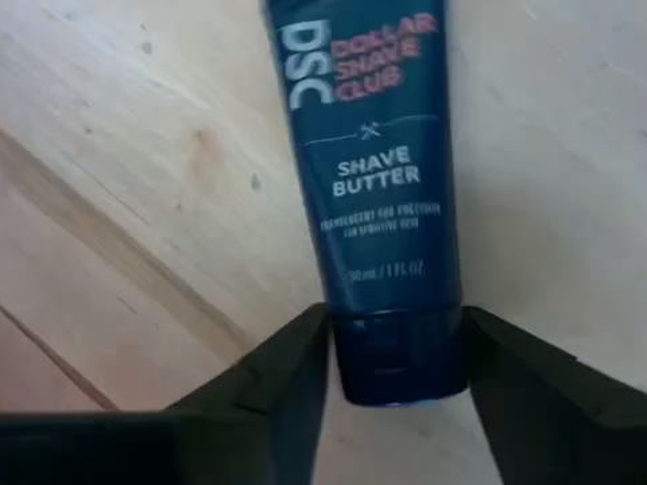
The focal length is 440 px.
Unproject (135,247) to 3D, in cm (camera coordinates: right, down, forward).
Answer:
(-5.0, 0.1, 12.2)

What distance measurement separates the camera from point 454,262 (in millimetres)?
91

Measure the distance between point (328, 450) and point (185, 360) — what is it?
0.045 metres

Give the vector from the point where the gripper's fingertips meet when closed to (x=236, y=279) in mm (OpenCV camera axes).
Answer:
(-41, -11, 7)

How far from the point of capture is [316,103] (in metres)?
0.090

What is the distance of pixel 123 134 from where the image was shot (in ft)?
0.400

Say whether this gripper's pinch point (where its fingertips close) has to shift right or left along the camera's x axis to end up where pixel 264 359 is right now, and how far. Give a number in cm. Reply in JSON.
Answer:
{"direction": "left", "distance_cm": 2.9}

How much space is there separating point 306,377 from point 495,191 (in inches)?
2.40

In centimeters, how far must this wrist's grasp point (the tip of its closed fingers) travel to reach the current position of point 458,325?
1.9

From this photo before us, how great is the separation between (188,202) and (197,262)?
0.62 inches

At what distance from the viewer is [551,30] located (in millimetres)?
96

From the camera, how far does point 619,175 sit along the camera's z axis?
94mm

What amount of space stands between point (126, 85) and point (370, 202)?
3.09 inches

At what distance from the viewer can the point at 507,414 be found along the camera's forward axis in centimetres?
7.9

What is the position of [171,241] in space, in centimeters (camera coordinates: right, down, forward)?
(-4.0, 0.0, 11.9)

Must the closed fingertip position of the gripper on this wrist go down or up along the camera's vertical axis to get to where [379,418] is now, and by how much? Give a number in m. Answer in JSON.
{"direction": "down", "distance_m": 0.024}

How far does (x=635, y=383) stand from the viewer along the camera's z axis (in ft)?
0.310

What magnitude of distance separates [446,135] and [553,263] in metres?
0.040

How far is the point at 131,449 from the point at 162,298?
88mm

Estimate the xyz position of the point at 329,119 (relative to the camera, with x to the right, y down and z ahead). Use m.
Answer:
(0.001, -0.025, 0.089)

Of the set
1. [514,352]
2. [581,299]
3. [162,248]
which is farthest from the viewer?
[162,248]

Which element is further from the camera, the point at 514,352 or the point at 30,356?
the point at 30,356

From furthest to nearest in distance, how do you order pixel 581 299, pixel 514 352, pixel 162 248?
pixel 162 248, pixel 581 299, pixel 514 352

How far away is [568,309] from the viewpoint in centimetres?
9.7

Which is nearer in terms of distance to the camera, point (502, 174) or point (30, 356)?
point (502, 174)

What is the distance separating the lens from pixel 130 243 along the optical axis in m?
0.122

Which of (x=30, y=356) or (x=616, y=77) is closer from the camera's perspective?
(x=616, y=77)
